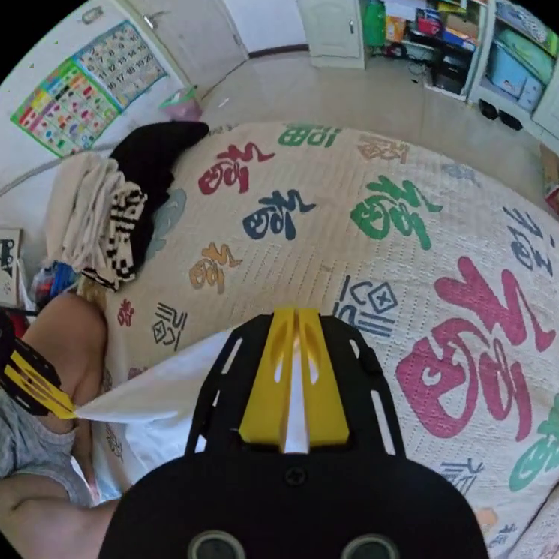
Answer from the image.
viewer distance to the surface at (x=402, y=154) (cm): 22.6
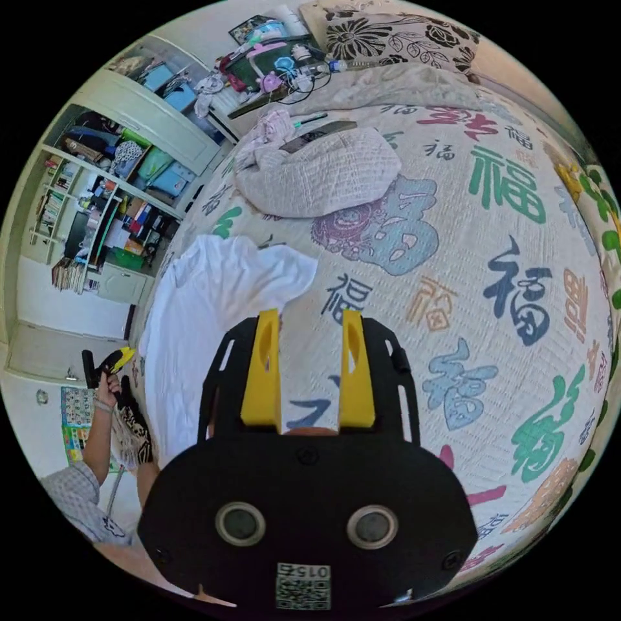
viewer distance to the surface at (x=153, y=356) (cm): 37.5
